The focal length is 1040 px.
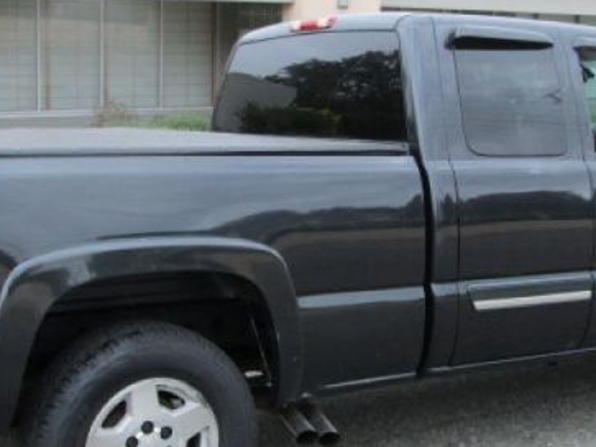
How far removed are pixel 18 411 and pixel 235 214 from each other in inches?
40.8

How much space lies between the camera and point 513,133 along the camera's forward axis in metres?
4.44

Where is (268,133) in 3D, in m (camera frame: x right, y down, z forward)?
(-0.14, -0.44, 5.08)

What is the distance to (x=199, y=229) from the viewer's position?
3.59 m

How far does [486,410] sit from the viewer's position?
5.28 m

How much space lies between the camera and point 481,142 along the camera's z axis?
4338mm

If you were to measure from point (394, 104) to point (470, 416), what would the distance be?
1741 mm

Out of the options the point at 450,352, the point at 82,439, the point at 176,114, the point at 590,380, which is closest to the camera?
the point at 82,439

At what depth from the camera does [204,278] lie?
378 centimetres

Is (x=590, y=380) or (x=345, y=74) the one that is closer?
(x=345, y=74)

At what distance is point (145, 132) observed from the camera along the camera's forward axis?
4.58 meters

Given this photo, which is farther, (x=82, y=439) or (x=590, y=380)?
(x=590, y=380)

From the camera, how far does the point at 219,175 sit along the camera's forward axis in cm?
367

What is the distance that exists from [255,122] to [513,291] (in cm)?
161

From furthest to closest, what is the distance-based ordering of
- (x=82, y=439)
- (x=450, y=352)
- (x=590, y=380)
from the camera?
(x=590, y=380)
(x=450, y=352)
(x=82, y=439)

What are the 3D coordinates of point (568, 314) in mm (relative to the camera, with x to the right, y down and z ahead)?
(1172, 393, 4526)

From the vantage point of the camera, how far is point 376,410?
5.28 m

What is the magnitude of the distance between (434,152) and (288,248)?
0.80m

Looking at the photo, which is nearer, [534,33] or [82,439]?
[82,439]

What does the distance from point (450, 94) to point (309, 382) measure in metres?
1.33

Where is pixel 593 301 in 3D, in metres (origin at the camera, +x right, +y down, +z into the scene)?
(1.29, 0.34, 4.58)

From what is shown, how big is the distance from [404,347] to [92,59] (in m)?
16.1

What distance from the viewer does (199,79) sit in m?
20.4
